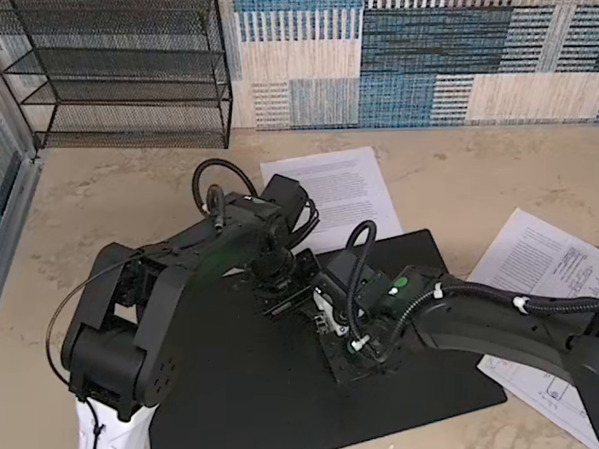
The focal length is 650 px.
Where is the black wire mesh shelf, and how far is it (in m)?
(95, 51), 1.126 m
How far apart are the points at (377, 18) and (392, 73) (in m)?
0.123
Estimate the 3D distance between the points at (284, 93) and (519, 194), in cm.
46.3
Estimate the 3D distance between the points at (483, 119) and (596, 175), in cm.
23.4
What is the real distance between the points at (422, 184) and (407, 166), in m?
0.049
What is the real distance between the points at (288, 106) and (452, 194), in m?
0.351
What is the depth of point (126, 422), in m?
0.577
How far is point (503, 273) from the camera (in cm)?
103.3
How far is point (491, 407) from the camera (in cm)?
90.0
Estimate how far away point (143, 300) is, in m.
0.612
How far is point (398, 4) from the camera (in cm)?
106.9
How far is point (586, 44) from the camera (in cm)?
113.8
